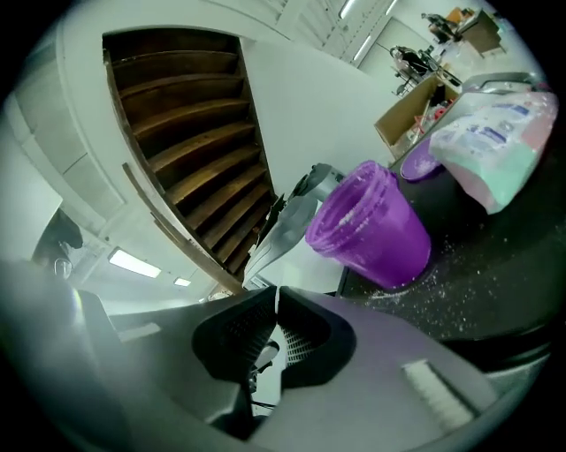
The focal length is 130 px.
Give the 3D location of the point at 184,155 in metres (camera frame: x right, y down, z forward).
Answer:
(-0.718, -0.492, 0.795)

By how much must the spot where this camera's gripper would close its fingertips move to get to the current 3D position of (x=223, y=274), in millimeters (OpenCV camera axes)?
(-633, 515, 1234)

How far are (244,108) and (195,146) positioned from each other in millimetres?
702

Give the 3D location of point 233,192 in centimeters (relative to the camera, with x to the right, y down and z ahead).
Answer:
(-50.4, -31.5, 131.6)

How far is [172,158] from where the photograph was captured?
0.74 meters

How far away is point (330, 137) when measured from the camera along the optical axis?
3.863 ft

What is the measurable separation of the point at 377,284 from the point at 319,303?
8.97 inches

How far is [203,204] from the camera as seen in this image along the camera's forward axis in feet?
3.76

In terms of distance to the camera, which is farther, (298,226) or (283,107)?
(283,107)

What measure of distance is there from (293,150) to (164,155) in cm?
124.9

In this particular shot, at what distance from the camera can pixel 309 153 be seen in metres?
1.37

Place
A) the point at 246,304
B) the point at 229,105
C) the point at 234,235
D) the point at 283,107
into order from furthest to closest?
the point at 234,235 > the point at 283,107 > the point at 229,105 > the point at 246,304

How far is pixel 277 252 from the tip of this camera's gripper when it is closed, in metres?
0.41

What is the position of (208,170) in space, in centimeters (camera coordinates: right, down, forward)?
(-65.4, -46.0, 105.9)

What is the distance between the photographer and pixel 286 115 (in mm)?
1165

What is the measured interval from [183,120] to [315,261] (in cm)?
125.4

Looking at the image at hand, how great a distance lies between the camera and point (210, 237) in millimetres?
1227

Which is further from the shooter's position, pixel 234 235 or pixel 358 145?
pixel 234 235

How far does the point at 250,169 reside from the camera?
153.7 centimetres

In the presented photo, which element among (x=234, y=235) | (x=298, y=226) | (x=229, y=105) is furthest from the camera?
(x=234, y=235)

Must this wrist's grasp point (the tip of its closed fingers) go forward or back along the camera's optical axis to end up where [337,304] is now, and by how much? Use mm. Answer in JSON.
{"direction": "back", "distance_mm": 33}

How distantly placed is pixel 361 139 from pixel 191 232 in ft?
5.81

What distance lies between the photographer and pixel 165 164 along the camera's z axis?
70.0cm

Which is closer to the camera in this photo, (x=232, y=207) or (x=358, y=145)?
(x=358, y=145)

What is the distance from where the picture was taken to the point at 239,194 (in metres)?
1.42

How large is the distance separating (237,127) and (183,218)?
39.76 inches

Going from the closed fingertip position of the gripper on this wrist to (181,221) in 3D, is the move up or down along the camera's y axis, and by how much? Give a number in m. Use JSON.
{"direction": "up", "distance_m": 0.063}
